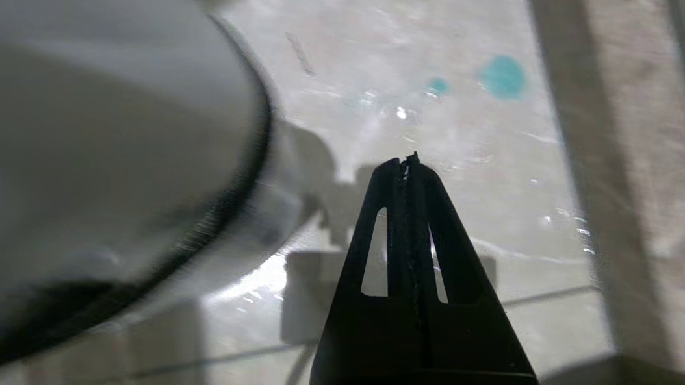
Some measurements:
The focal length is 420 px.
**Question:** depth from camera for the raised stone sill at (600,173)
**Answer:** The raised stone sill at (600,173) sits 22.8 cm from the camera.

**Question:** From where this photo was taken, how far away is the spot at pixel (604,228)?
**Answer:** The camera is separated from the spot at pixel (604,228) by 23.2 cm.

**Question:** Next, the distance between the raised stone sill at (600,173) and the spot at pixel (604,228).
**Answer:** Taking depth into account, the raised stone sill at (600,173) and the spot at pixel (604,228) are 3.2 cm apart.

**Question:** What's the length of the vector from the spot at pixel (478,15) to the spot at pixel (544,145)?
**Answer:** A straight line from the spot at pixel (478,15) to the spot at pixel (544,145) would be 9.4 cm long.

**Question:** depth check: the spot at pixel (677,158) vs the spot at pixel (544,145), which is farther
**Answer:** For the spot at pixel (677,158) versus the spot at pixel (544,145), the deeper object is the spot at pixel (544,145).

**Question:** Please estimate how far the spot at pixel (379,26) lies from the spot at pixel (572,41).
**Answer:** The spot at pixel (572,41) lies at a distance from the spot at pixel (379,26) of about 11.4 cm.

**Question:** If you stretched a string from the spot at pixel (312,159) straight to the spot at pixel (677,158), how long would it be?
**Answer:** The distance from the spot at pixel (312,159) to the spot at pixel (677,158) is 19.4 cm.

